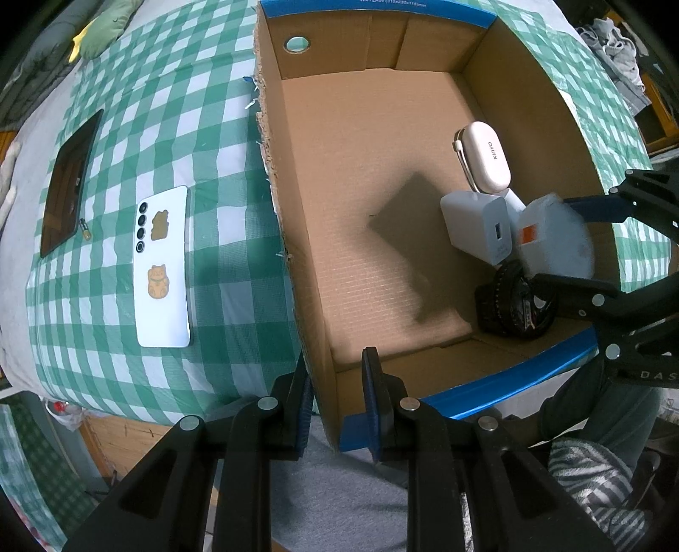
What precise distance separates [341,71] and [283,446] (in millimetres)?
314

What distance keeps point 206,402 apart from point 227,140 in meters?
0.261

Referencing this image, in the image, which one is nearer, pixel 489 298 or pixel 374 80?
pixel 489 298

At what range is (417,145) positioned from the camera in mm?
213

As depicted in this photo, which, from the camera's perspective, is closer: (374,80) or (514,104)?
(514,104)

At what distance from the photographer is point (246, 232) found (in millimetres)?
215

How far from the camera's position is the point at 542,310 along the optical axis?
5.83 inches

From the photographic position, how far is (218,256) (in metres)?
0.215

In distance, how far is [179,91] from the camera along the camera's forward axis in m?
0.215

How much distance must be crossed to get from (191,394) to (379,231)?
23.7 cm

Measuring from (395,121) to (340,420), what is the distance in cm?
25.3

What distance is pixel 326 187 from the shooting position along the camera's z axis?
21.2cm

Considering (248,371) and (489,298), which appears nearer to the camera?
(489,298)

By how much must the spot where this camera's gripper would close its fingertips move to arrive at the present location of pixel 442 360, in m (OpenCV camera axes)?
(0.078, 0.020, 0.046)

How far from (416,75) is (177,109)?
0.283 metres

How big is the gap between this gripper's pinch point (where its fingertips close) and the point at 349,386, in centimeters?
5.8

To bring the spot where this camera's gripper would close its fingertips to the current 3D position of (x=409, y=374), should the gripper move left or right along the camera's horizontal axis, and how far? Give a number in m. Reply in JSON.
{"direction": "right", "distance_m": 0.050}

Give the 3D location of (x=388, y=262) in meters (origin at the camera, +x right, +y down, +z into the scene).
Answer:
(0.043, -0.020, 0.212)

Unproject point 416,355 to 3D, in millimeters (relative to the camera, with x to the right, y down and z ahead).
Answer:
(65, 57, 202)

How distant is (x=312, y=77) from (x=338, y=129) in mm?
82

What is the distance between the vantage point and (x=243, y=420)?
6.7 centimetres

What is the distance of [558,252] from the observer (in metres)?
0.100

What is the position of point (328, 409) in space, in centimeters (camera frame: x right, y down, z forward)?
(-0.4, 5.5, 10.8)

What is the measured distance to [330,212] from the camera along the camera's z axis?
0.694 feet

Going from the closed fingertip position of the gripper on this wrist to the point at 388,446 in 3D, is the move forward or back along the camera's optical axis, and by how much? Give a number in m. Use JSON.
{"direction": "back", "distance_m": 0.067}
